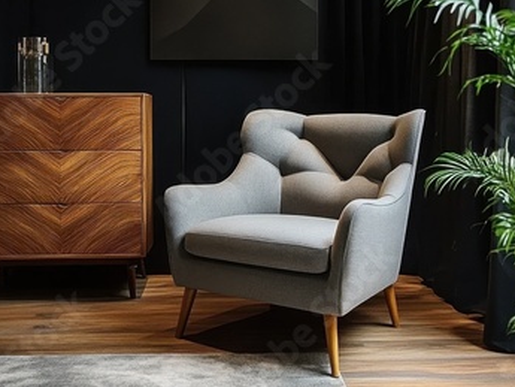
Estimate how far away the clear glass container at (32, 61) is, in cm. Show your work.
Edge pixels: (35, 36), (35, 92)
True size ≈ 28.6 cm
Size in pixels = 92 - 36 = 56 px
Focal length ≈ 730 px
Depth = focal length · true size / size in pixels = 730 · 28.6 / 56 = 372.8 cm
